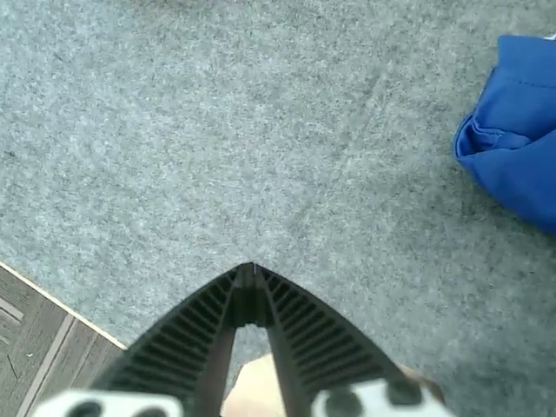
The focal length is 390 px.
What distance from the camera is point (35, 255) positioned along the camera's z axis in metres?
0.300

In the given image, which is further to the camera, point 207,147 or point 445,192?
point 207,147

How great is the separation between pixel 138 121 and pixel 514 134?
23.9 centimetres

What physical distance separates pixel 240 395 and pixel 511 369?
175mm

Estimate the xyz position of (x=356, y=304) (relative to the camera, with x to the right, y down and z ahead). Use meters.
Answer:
(0.052, 0.061, 0.251)

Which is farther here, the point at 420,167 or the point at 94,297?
the point at 94,297

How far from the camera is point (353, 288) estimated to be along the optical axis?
252 mm

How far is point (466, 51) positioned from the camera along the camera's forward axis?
0.782 ft

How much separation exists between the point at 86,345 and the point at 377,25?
1.141 m

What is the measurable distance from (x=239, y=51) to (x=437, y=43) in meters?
0.126

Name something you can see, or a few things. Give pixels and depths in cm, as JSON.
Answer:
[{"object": "blue shirt", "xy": [517, 130], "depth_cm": 21.8}]

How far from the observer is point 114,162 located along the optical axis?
285 mm

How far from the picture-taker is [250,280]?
0.124 metres

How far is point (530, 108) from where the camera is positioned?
0.214 meters

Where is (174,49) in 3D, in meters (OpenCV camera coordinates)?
(-0.071, -0.111, 0.275)

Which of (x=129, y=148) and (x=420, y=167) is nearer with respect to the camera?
(x=420, y=167)

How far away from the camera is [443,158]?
0.796 ft

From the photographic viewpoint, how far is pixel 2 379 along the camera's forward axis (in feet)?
3.655
